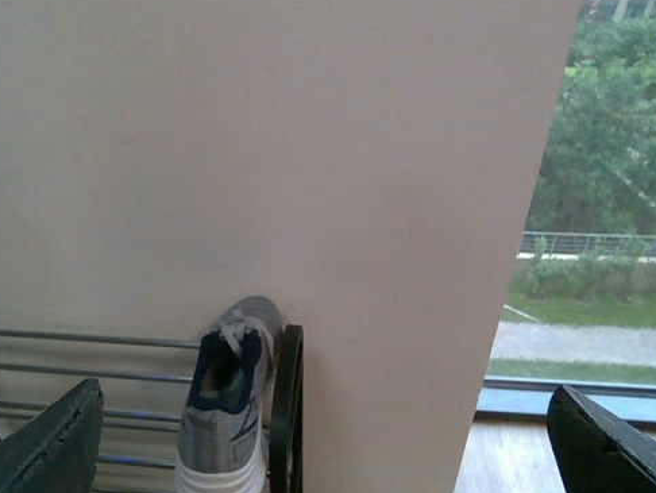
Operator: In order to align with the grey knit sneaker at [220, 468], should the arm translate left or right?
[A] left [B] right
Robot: [A] left
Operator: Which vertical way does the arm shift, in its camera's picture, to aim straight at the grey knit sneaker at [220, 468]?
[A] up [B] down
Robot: [B] down
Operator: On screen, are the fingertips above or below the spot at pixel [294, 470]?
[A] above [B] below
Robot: [A] above
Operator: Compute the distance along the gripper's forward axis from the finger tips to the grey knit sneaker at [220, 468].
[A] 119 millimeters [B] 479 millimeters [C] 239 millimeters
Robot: [C] 239 millimeters
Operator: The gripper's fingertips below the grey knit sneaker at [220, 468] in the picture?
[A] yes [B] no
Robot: [B] no
